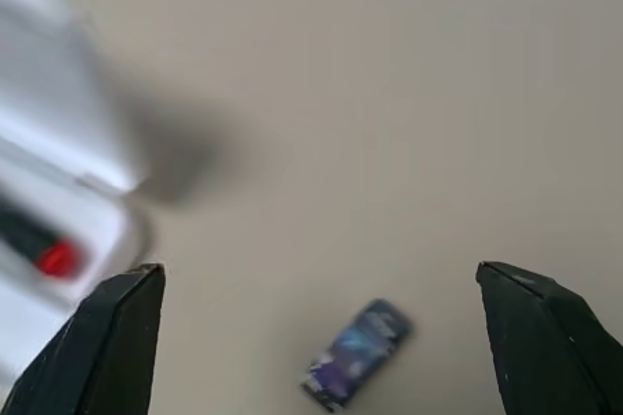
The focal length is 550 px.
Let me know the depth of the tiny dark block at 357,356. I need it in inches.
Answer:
7.4 inches
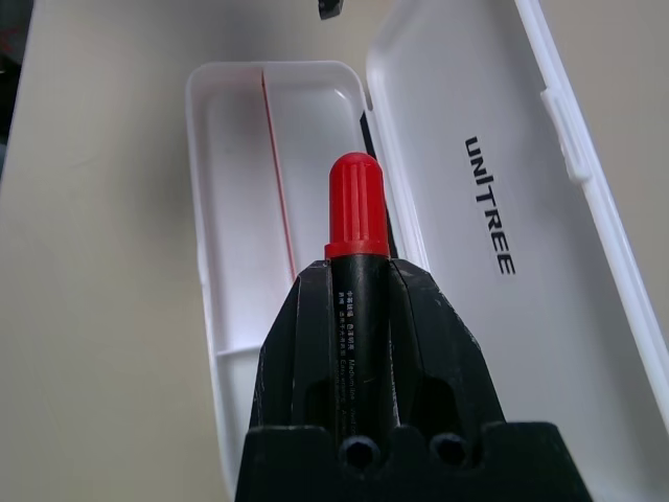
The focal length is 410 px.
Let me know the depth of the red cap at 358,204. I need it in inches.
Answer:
4.9 inches
